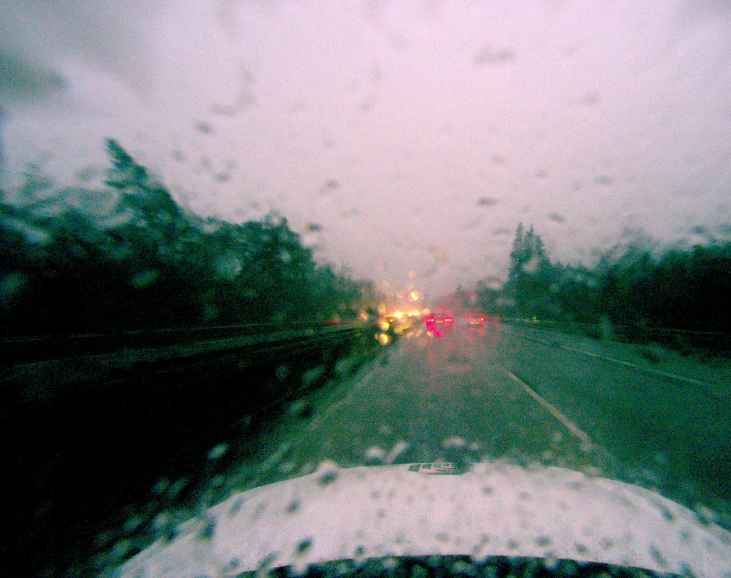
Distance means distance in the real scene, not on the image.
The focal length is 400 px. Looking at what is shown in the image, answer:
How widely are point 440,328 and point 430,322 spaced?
2.49 ft

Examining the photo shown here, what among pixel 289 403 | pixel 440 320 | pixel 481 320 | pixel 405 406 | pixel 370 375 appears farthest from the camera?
pixel 481 320

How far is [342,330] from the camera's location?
56.2 ft

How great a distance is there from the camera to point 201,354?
8.24 meters

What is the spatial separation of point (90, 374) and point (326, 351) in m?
9.24

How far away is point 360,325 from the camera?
21039mm

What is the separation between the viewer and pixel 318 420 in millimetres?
5982

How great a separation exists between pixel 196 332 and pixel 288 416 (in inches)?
81.7

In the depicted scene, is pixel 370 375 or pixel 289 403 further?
pixel 370 375

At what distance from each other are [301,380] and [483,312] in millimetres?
34578

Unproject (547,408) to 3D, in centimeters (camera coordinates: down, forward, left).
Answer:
(188, 599, -292)

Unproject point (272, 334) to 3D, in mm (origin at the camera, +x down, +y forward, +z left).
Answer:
(1128, 10623, 2246)

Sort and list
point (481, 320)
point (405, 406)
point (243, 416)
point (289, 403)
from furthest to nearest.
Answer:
point (481, 320) → point (289, 403) → point (405, 406) → point (243, 416)

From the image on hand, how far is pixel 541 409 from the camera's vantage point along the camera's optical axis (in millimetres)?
6037

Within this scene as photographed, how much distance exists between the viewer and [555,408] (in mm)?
5791

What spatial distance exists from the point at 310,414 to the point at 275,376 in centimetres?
304

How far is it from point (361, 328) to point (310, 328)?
316 inches

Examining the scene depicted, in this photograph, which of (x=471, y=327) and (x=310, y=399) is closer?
(x=310, y=399)

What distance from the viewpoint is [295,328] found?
39.0ft

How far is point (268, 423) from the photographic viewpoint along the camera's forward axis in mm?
5941

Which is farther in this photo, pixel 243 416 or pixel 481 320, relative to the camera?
pixel 481 320

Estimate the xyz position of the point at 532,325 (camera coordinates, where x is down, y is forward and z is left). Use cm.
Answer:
(369, 3929, -1721)

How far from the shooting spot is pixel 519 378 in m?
8.51
